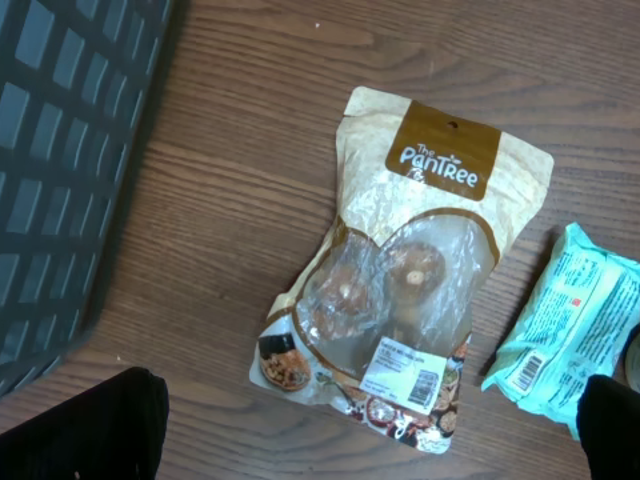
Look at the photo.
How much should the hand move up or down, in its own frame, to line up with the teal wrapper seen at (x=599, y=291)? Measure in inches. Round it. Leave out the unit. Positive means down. 3
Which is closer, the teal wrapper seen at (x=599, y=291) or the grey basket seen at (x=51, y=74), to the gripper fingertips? grey basket
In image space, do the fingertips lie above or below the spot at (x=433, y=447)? Above.
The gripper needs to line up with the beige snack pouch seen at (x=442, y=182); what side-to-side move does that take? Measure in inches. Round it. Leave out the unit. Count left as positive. -2
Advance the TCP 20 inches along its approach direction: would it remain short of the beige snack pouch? No.
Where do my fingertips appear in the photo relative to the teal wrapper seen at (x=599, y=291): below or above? Below.
